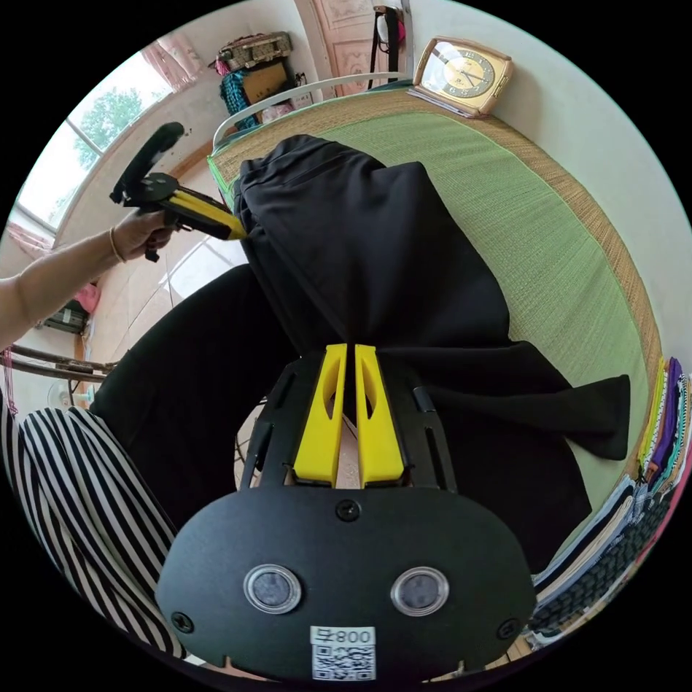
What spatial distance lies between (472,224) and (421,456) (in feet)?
1.254

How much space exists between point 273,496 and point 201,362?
248 millimetres

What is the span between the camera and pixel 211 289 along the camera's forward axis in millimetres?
266

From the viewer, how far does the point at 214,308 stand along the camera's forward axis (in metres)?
0.255

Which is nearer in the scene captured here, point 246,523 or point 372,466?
point 246,523

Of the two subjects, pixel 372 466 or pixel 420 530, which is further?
pixel 372 466

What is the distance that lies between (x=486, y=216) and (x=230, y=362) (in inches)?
19.40

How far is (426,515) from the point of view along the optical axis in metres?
0.040

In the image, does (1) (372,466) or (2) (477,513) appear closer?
(2) (477,513)

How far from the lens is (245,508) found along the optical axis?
0.133ft

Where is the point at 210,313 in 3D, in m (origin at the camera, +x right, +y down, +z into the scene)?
(-0.190, -0.047, 0.248)

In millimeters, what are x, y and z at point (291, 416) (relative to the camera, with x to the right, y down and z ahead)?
(-21, 27, 75)

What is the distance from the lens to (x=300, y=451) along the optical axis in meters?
0.063

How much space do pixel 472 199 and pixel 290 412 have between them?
454mm

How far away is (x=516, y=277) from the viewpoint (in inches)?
9.88

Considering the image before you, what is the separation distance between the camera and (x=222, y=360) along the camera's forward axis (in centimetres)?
25.0

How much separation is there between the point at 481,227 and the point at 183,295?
5.252ft

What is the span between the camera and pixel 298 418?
0.074 metres

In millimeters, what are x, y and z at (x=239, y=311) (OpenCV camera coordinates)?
(-158, -52, 277)

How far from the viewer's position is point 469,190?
0.947 feet
